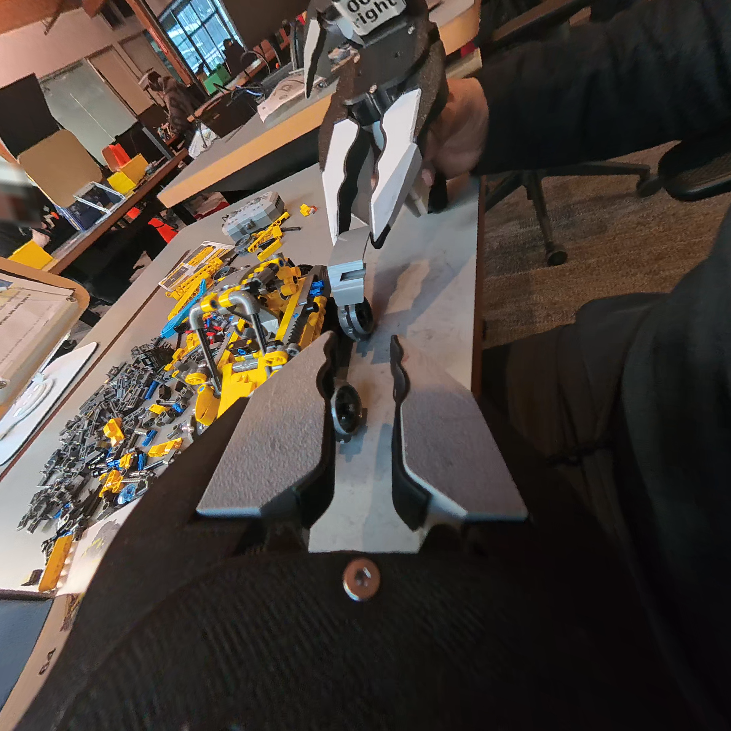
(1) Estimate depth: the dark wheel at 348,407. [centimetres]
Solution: 18.3 centimetres
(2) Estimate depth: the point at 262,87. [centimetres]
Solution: 86.2 centimetres
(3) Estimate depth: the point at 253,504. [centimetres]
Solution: 6.5 centimetres
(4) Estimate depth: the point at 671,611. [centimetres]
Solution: 15.5 centimetres
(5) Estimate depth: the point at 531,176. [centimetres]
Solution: 106.0 centimetres
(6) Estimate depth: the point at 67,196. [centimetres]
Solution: 154.1 centimetres
